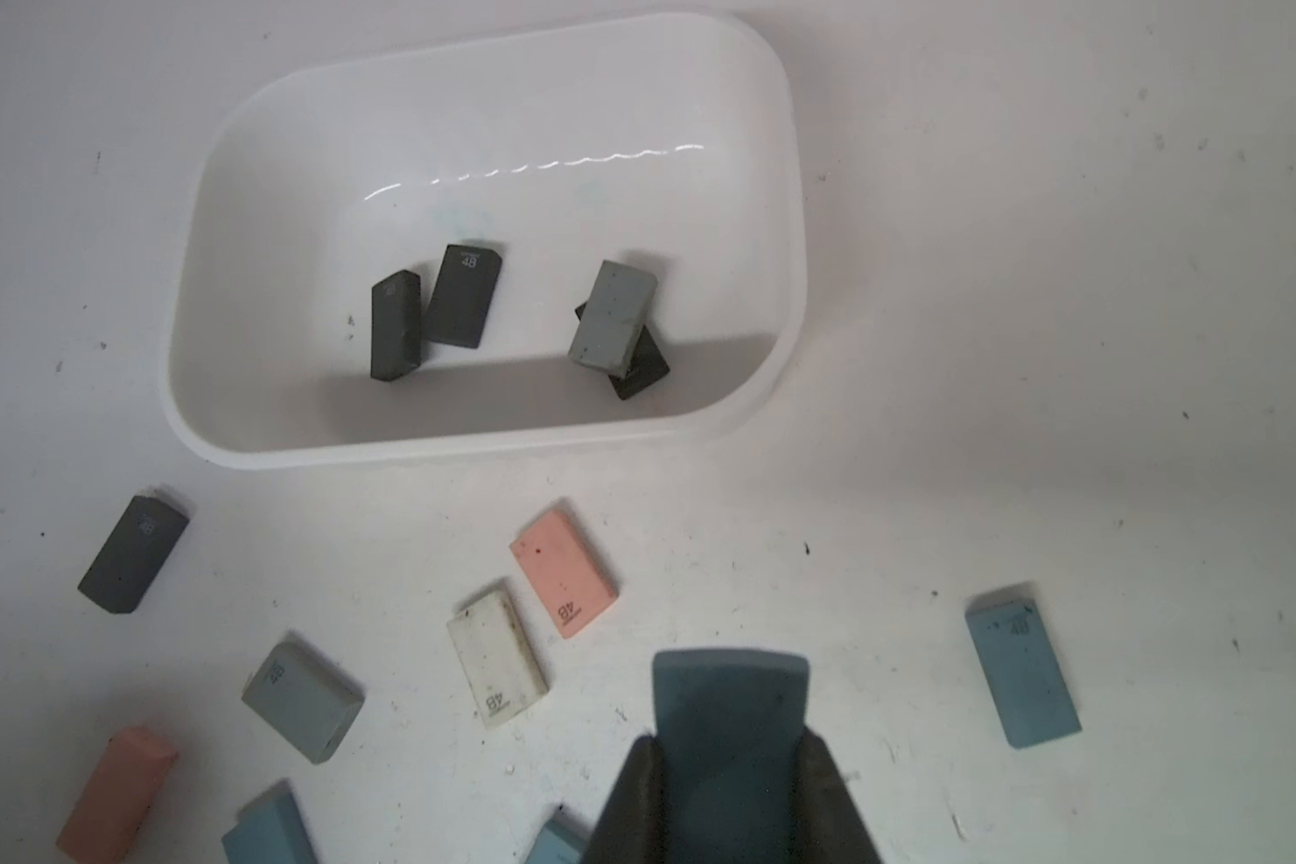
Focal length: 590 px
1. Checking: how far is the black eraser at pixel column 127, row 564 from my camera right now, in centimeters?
About 26.7 cm
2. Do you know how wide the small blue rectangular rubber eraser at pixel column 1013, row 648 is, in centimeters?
About 2.6 cm
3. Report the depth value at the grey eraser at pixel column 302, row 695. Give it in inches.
About 9.6 in
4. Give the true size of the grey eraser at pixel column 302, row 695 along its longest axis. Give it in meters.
About 0.047 m
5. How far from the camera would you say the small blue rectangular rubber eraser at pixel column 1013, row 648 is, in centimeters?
About 21.7 cm
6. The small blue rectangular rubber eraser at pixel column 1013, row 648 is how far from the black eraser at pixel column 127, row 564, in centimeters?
About 38.1 cm
